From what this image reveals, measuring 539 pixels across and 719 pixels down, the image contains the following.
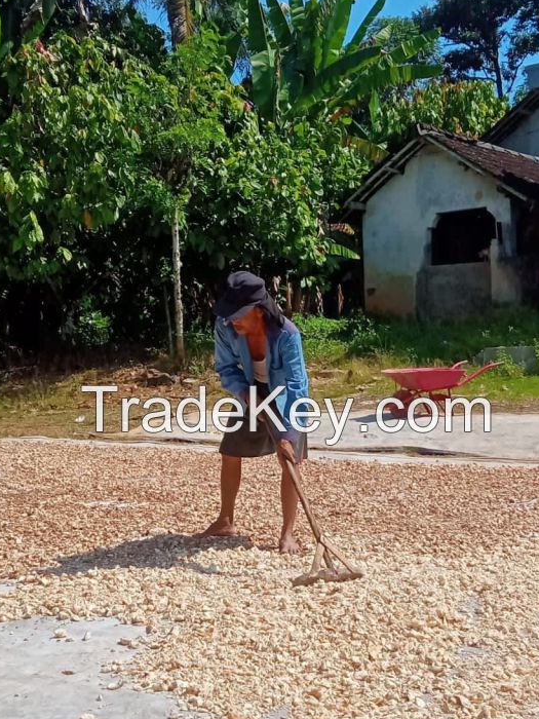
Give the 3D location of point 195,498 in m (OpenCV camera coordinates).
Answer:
(-0.49, 0.93, 6.51)

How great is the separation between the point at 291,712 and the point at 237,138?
39.2 ft

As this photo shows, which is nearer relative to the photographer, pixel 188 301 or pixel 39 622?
pixel 39 622

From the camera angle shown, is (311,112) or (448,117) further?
(448,117)

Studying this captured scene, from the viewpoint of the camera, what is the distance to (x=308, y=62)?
1634 cm

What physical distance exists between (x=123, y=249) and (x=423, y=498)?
9.60 m

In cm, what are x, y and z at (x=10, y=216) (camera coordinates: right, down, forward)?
(-325, -179, 1253)

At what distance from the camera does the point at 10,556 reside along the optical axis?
5.10m

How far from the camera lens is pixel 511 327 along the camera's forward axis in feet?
46.2

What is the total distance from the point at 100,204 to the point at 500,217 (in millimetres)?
7042

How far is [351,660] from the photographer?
3.33 metres

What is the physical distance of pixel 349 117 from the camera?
18716 millimetres

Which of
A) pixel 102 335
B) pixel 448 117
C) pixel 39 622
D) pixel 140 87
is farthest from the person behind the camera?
pixel 448 117

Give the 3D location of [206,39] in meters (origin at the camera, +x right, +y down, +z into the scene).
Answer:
(-0.85, -4.37, 13.75)

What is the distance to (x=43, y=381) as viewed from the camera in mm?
13324

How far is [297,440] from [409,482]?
2287mm

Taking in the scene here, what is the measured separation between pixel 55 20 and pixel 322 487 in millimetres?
12979

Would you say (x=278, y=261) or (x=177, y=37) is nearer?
(x=278, y=261)

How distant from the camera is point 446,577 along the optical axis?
4.31 metres

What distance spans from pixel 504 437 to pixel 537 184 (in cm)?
891

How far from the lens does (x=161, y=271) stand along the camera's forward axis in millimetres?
14673

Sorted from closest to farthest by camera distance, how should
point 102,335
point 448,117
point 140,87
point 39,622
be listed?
point 39,622 < point 140,87 < point 102,335 < point 448,117

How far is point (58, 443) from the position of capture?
9.74 meters
